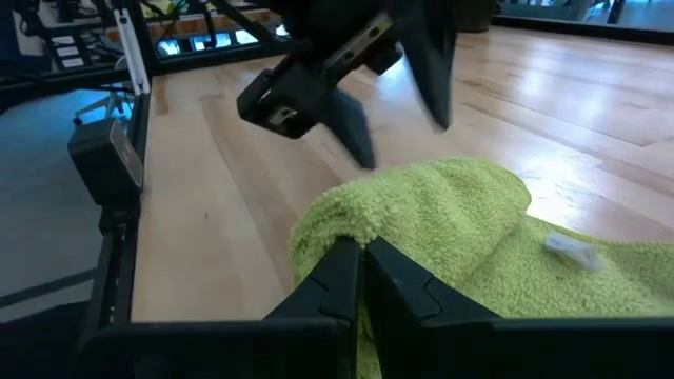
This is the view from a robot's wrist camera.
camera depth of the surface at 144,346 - 3.5 centimeters.
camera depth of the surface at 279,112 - 21.4 centimeters.
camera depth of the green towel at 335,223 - 10.7 centimeters.
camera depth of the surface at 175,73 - 62.6 centimeters.
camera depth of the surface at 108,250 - 20.7 centimeters.
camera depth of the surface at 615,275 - 15.7 centimeters.
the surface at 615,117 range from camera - 31.4 centimeters.
